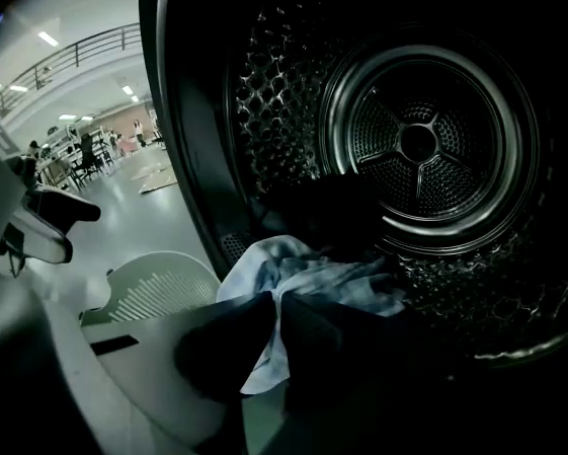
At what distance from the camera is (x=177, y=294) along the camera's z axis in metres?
0.369

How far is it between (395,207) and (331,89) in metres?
0.388

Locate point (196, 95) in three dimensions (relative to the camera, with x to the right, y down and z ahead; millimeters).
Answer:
(-101, -153, 126)

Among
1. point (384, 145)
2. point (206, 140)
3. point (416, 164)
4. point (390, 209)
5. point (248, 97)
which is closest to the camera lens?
point (206, 140)

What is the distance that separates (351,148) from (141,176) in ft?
7.640

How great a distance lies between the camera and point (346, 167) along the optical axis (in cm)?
45.5

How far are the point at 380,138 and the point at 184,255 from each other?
22.14 inches

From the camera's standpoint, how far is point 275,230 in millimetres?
264

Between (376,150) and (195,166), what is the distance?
45.0 centimetres

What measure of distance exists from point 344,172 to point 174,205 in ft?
3.590

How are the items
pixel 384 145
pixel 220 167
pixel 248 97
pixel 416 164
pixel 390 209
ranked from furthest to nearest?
pixel 390 209 > pixel 384 145 > pixel 416 164 > pixel 248 97 > pixel 220 167

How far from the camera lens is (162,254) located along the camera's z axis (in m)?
0.282

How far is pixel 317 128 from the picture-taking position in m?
0.427

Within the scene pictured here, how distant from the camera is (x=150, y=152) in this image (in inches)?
105.89

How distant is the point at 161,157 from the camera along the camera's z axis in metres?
2.081

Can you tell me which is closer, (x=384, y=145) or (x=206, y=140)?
(x=206, y=140)

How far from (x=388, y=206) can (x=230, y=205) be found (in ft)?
1.446

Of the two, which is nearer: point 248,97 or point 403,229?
point 248,97

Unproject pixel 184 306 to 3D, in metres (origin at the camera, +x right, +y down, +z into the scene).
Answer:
(-0.316, 0.258, 0.409)

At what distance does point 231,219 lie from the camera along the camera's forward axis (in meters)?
0.248

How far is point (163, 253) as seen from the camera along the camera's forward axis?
11.08 inches

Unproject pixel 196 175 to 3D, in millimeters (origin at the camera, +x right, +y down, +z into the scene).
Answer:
(-124, -73, 191)

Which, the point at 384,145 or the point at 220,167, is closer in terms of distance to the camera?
the point at 220,167
